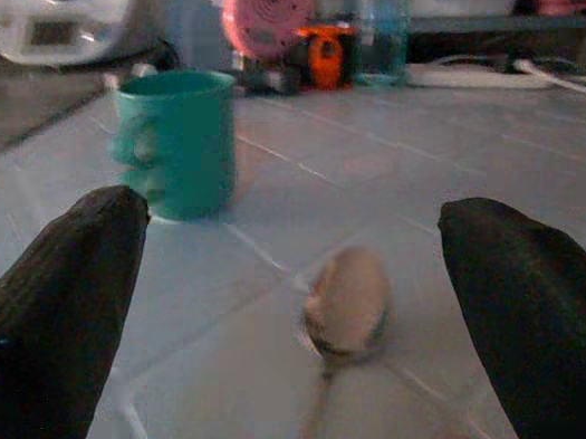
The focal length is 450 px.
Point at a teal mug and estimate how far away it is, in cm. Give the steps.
Location: (176, 141)
Endpoints: (111, 146), (232, 144)
Apparent size = √((232 − 111)² + (146 − 144)²) = 121 px
Physical size ≈ 7.5 cm
Depth = focal length × physical size / apparent size = 450 × 7.5 / 121 = 27.9 cm
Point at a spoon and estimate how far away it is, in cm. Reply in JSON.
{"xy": [347, 305], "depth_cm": 21.7}
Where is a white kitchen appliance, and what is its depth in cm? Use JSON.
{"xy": [94, 20], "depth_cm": 80.8}
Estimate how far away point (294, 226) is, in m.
0.303
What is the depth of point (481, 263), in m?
0.083
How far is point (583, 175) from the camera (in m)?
0.369
